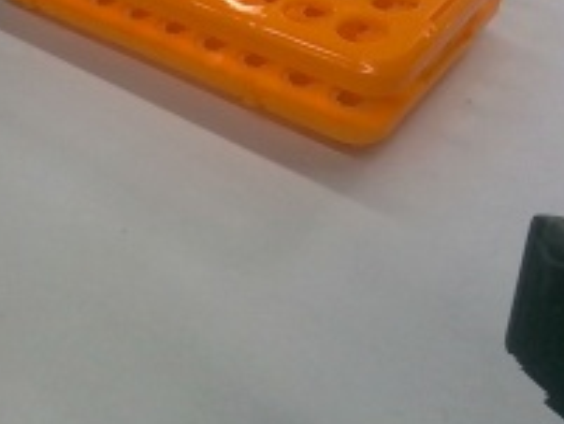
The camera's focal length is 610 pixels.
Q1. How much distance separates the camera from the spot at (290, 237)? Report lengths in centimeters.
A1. around 22.3 cm

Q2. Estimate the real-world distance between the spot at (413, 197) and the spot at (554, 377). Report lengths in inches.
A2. around 6.1 in

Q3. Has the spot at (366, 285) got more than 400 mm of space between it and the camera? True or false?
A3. false

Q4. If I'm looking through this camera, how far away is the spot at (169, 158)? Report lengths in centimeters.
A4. around 24.8 cm

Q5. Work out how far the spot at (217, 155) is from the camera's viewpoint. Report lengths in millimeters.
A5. around 250 mm

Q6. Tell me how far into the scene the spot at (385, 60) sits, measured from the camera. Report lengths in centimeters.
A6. around 21.5 cm

